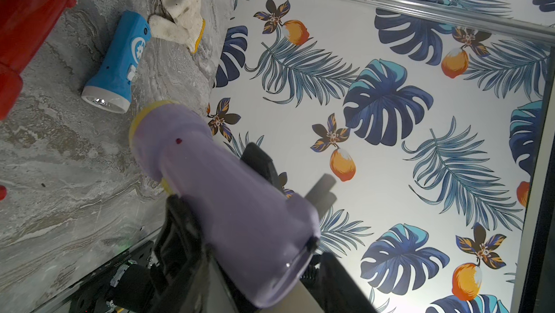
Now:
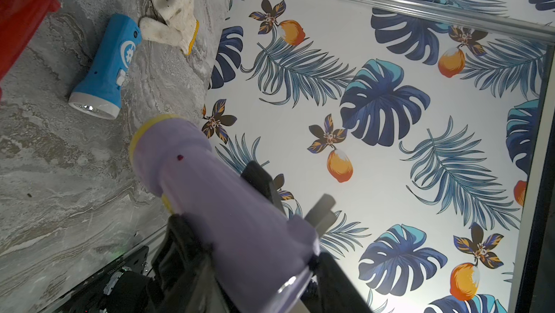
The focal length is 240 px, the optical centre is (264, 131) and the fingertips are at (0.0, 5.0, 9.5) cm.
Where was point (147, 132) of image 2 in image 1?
[147, 117]
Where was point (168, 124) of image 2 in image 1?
[169, 109]
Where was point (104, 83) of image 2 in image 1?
[115, 78]
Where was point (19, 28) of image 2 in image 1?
[39, 22]
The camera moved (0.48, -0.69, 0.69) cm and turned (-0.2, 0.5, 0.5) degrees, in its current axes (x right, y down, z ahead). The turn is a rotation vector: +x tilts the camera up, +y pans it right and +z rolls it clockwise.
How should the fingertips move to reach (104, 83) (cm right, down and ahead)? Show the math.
Same point in image 1: (115, 78)
Lens distortion: small
Corrected for the turn = (115, 78) rotated by (0.2, -0.5, -0.5) degrees = (112, 78)
Shift in x = 112 - 104 = 8 px, too small to triangulate
Estimated depth: about 26.5 cm
Right of the camera: about -17.8 cm
Down from the camera: about -4.9 cm
Offset = (right, down, depth) - fingertips = (-17.8, -4.9, 26.5) - (0.0, 5.0, 9.5) = (-17.8, -9.9, 17.0) cm
Between the fingers? no
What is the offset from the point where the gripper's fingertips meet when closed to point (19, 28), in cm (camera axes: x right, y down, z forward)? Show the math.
Same point in image 1: (39, 22)
Lens distortion: small
Corrected for the turn = (39, 22) rotated by (0.2, -0.5, -0.5) degrees = (34, 22)
Shift in x = 34 - 19 = 15 px
Pixels from centre = 34 - 264 = -230 px
Depth = (focal length * move right - pixels from centre * move ahead) / shift = (240 * 0.48 - (-230) * 0.69) / 15 = (115.2 - (-158.7)) / 15 = 273.9 / 15 = 18.3 cm
Right of the camera: about -18.8 cm
Down from the camera: about -7.3 cm
Offset = (right, down, depth) - fingertips = (-18.8, -7.3, 18.3) - (0.0, 5.0, 9.5) = (-18.8, -12.3, 8.8) cm
Between the fingers? no
